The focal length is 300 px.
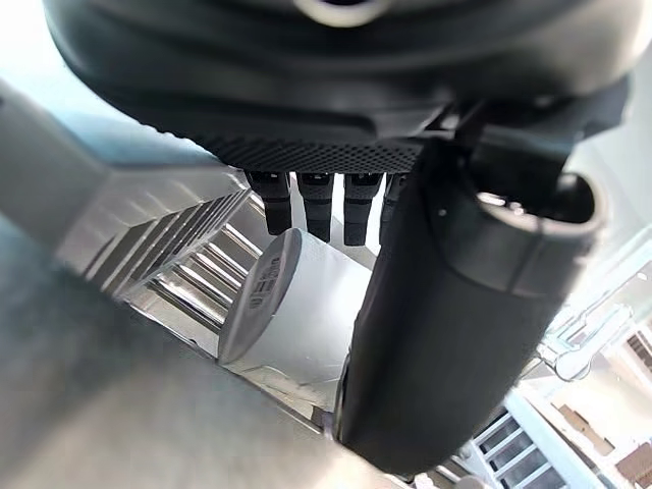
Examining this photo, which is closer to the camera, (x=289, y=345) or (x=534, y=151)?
(x=534, y=151)

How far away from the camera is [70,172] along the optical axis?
68 mm

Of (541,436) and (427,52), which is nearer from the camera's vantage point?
(427,52)

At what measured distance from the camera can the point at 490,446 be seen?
29.1cm

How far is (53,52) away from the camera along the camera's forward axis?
97 mm

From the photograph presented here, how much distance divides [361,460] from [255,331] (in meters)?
0.05

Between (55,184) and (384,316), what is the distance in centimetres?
7.9

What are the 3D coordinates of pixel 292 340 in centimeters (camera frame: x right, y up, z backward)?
(-1.6, -2.7, -10.1)

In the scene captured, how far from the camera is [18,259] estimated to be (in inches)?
2.03

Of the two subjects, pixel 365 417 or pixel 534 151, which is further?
pixel 365 417

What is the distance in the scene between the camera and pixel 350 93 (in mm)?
46

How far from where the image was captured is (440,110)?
48 mm

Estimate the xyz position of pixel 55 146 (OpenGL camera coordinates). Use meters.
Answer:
(-0.064, 0.025, -0.067)

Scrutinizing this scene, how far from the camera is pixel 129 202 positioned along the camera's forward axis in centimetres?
8.8

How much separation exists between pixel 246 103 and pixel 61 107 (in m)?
0.06

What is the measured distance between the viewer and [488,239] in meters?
0.04

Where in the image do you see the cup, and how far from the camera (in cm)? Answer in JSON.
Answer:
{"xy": [307, 307], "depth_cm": 10.2}

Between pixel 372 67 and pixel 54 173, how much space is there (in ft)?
0.24
